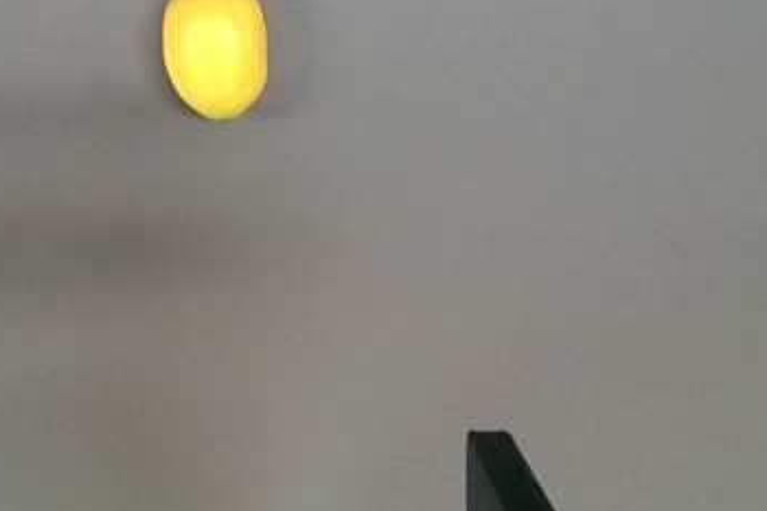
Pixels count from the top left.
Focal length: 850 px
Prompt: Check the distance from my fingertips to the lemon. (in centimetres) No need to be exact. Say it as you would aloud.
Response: thirty-five centimetres

